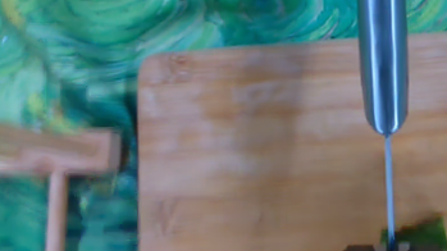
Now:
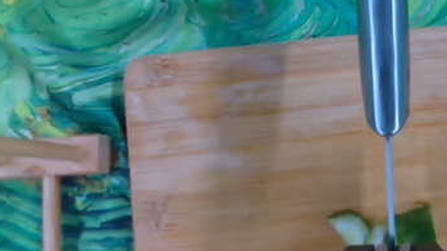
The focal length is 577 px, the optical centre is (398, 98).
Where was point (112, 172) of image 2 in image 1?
[121, 171]
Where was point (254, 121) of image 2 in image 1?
[268, 121]
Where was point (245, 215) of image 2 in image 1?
[255, 218]
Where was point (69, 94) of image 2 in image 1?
[84, 87]
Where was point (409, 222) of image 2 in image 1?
[422, 232]
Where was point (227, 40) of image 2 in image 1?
[245, 39]
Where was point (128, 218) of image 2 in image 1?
[134, 222]
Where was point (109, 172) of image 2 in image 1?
[118, 171]
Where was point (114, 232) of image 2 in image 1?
[118, 237]
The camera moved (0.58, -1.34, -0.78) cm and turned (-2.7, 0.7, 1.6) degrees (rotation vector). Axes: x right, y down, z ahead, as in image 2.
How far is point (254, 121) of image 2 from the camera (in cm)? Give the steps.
In image 1: (268, 121)
Lens distortion: small
With the camera's turn undone = (268, 121) rotated by (2.7, -0.7, -1.6) degrees = (261, 98)
Shift in y = 98 - 121 = -23 px
Pixels from centre = 98 - 98 = 0 px
Depth = (focal length * move down - pixels from centre * move ahead) / shift = (577 * (-1.34) - 0 * (-0.78)) / (-23) = (-773.18 - 0) / (-23) = -773.18 / (-23) = 33.6 cm
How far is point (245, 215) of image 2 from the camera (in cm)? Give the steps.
In image 1: (255, 218)
Lens distortion: small
With the camera's turn undone = (255, 218) rotated by (2.7, -0.7, -1.6) degrees = (252, 194)
Shift in y = 194 - 215 = -21 px
Pixels from centre = 194 - 98 = 96 px
Depth = (focal length * move down - pixels from centre * move ahead) / shift = (577 * (-1.34) - 96 * (-0.78)) / (-21) = (-773.18 - (-74.88)) / (-21) = -698.3 / (-21) = 33.3 cm
